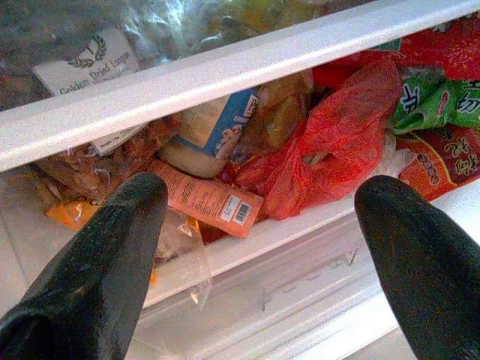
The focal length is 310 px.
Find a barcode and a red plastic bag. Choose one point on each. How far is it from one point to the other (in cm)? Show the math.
Barcode: at (241, 217), depth ≈ 31.4 cm
Red plastic bag: at (343, 127), depth ≈ 29.5 cm
Difference across the image ≈ 13.3 cm
Depth difference = 31.4 - 29.5 = 1.9 cm
Total distance = √(difference across the image² + depth difference²) = √(13.3² + 1.9²) = 13.4 cm
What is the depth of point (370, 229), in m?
0.10
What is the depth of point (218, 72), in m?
0.15
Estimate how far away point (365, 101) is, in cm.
29.0
